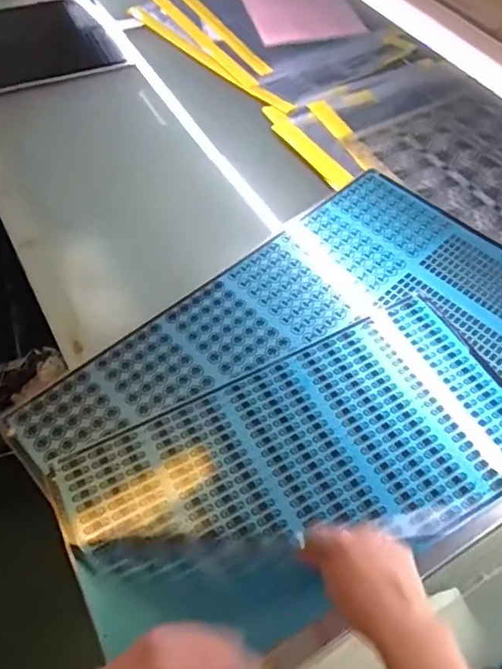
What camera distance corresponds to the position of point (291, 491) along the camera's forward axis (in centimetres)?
58.0

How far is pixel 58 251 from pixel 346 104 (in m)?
0.56

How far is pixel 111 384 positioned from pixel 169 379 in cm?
6.7

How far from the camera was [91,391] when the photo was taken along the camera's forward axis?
655 millimetres

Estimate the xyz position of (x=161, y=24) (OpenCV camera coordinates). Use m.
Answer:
(-0.190, -0.659, 1.189)

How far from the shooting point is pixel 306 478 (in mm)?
588

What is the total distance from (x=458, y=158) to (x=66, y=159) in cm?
69.8

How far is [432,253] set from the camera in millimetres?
766

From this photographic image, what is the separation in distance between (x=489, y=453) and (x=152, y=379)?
383 millimetres

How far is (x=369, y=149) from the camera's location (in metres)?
0.91

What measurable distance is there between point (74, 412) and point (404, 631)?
41.2 cm

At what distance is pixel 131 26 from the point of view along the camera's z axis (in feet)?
4.09

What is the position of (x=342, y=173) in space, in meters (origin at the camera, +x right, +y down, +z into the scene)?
(0.142, -0.251, 0.867)

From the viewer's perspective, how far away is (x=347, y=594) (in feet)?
1.38

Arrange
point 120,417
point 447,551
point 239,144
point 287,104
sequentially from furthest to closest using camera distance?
point 239,144
point 287,104
point 120,417
point 447,551

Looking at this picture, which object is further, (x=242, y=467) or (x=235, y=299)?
(x=235, y=299)

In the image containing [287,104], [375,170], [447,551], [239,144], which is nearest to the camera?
[447,551]

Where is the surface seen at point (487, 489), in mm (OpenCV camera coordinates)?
(243, 160, 577)

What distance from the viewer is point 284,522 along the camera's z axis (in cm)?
56.0

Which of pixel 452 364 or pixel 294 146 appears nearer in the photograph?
pixel 452 364

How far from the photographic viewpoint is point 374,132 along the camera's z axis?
0.94 meters

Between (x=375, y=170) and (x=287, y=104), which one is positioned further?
(x=287, y=104)

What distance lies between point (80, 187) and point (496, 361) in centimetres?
81.9
